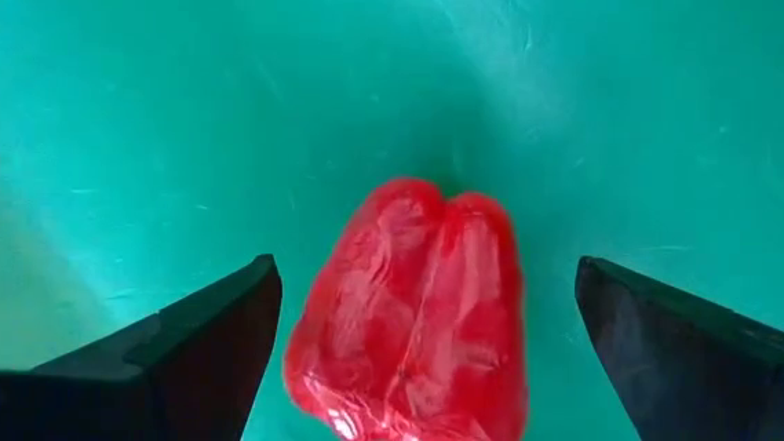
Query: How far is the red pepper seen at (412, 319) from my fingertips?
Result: Around 1.2 centimeters, I'd say.
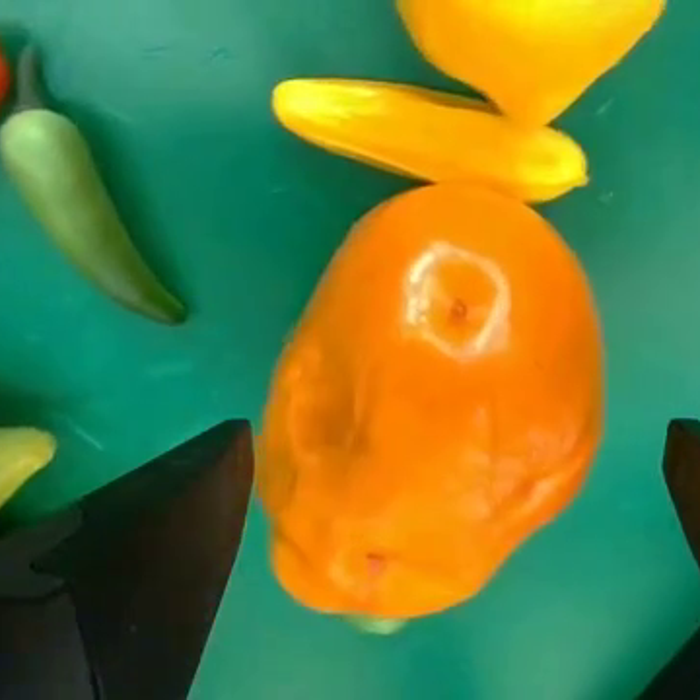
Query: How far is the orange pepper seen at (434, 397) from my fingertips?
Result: Around 1.4 centimeters, I'd say.
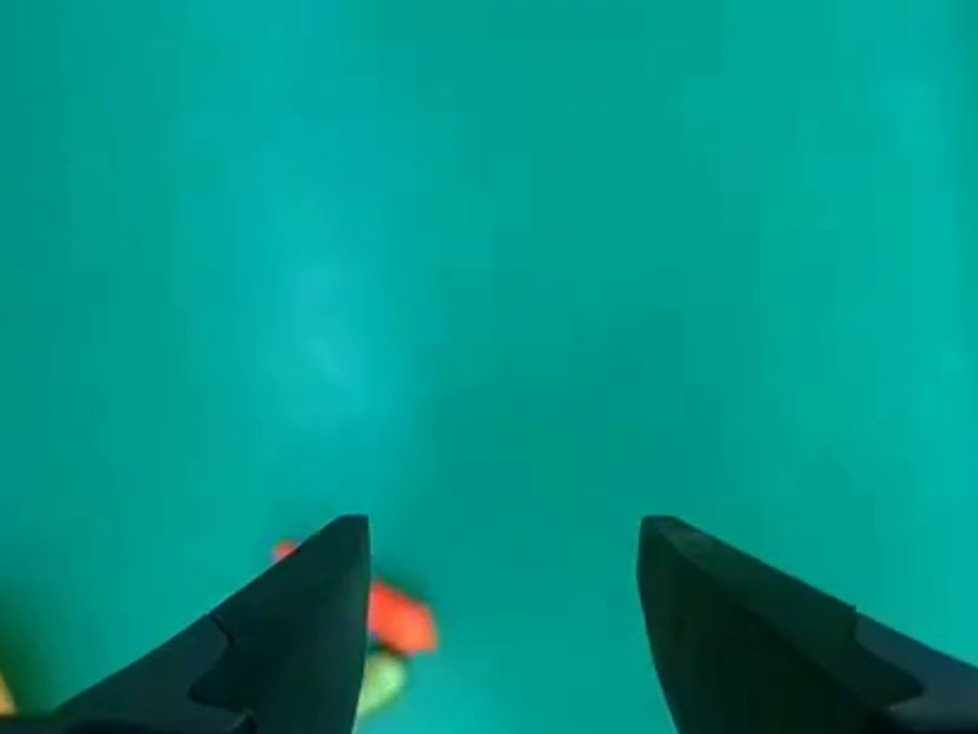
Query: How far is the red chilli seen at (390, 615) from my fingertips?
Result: Around 14.5 centimeters, I'd say.
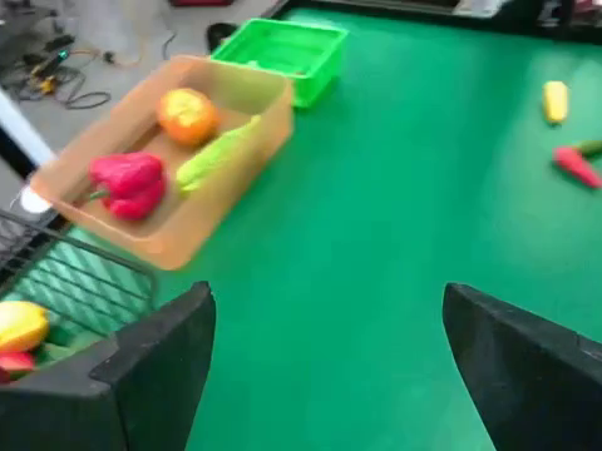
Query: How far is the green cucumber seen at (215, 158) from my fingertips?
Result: Around 34.4 centimeters, I'd say.
